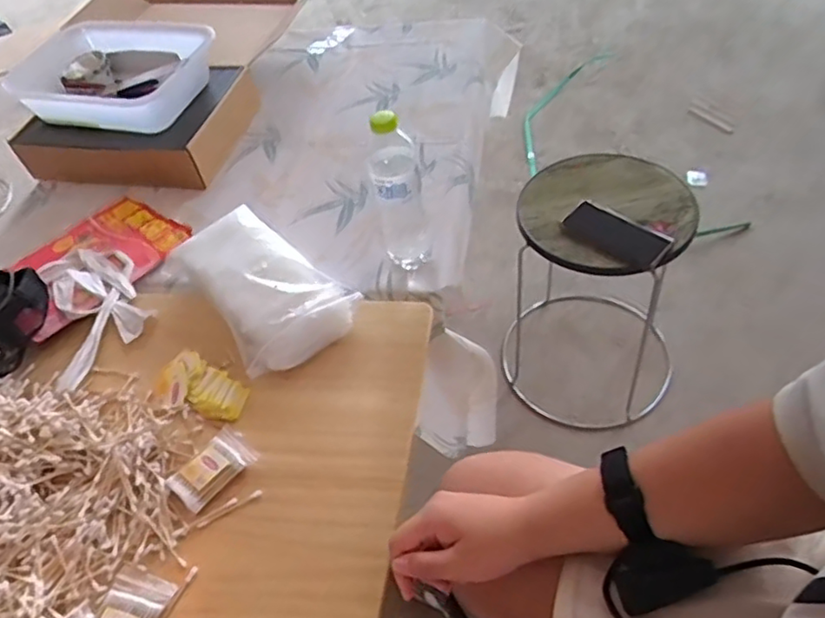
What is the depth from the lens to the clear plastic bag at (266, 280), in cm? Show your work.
Opposite edges: (223, 216), (317, 353)
True span parallel to the image plane ≈ 22.7 cm
Apparent span = √((317 − 223)² + (353 − 216)²) = 166 px
Focal length ≈ 620 px
Depth = focal length × true span ÷ apparent span = 620 × 22.7 ÷ 166 = 84.8 cm
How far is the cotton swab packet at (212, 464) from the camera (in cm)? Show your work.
Opposite edges: (178, 497), (244, 438)
True span parallel to the image plane ≈ 10.1 cm
Apparent span = √((244 − 178)² + (497 − 438)²) = 89 px
Depth = focal length × true span ÷ apparent span = 620 × 10.1 ÷ 89 = 70.4 cm
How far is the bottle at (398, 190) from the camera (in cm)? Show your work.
Opposite edges: (387, 109), (407, 271)
True span parallel to the image plane ≈ 21.7 cm
Apparent span = √((407 − 387)² + (271 − 109)²) = 163 px
Depth = focal length × true span ÷ apparent span = 620 × 21.7 ÷ 163 = 82.5 cm
